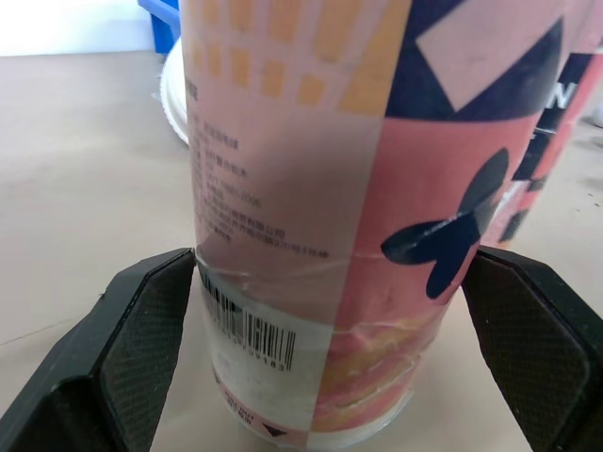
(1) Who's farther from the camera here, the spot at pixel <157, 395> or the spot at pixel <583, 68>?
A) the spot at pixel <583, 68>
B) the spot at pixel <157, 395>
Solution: A)
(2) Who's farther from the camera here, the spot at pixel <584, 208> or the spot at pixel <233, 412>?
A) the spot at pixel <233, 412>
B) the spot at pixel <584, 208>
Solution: B)
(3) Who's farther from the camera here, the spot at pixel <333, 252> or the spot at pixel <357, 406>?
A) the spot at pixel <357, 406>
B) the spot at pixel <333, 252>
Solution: A)
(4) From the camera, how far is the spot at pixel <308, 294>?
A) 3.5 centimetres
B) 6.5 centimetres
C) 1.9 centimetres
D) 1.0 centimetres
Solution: B)
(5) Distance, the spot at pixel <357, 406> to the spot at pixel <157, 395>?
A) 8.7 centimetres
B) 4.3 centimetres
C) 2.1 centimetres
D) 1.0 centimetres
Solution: B)
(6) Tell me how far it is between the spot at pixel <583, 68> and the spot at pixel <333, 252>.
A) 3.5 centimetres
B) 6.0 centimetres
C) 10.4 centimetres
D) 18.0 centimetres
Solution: C)
